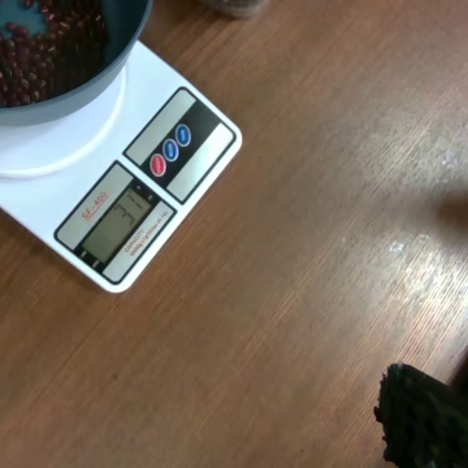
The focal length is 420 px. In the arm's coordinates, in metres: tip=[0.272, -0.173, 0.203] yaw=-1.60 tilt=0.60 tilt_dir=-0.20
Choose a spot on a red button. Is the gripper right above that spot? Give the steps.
Red button: at (159, 163)
Going straight down, the gripper lands at: (155, 321)
Error right in the image ≈ -0.001 m
Error up in the image ≈ 0.111 m
Image right, in the arm's axes = (cos(yaw), sin(yaw)) = (cos(-1.60), sin(-1.60)) = (-0.029, -1.000)
Image up, in the arm's axes = (-sin(yaw), cos(yaw)) = (1.000, -0.029)
Move = error right * image right + error up * image up = -0.001 * (-0.029, -1.000) + 0.111 * (1.000, -0.029) = (0.111, -0.002) m
Goal = tip + move = (0.272, -0.173) + (0.111, -0.002) = (0.383, -0.175) m
Length of the move = sqrt(0.111^2 + (-0.002)^2) = 0.111 m
Lined up (within 0.02 m)? 0.111 >= 0.02, so no
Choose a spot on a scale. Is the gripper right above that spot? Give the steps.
Scale: at (98, 176)
Going straight down, the gripper lands at: (155, 321)
Error right in the image ≈ -0.043 m
Error up in the image ≈ 0.099 m
Image right, in the arm's axes = (cos(yaw), sin(yaw)) = (cos(-1.60), sin(-1.60)) = (-0.029, -1.000)
Image up, in the arm's axes = (-sin(yaw), cos(yaw)) = (1.000, -0.029)
Move = error right * image right + error up * image up = -0.043 * (-0.029, -1.000) + 0.099 * (1.000, -0.029) = (0.100, 0.040) m
Goal = tip + move = (0.272, -0.173) + (0.100, 0.040) = (0.372, -0.133) m
Length of the move = sqrt(0.100^2 + 0.040^2) = 0.108 m
Lined up (within 0.02 m)? 0.108 >= 0.02, so no
